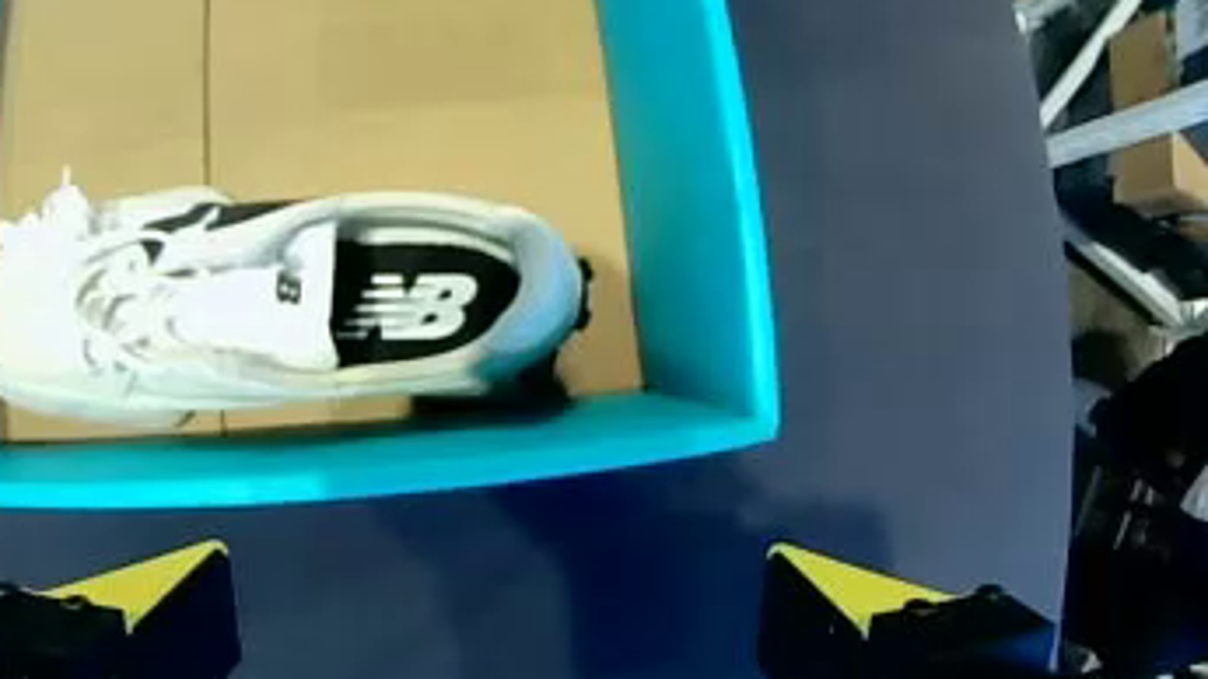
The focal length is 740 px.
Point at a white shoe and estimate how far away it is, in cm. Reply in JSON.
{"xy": [278, 302], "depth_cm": 25.2}
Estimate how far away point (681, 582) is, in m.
0.360
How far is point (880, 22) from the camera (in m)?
0.396
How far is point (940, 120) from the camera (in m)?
0.394
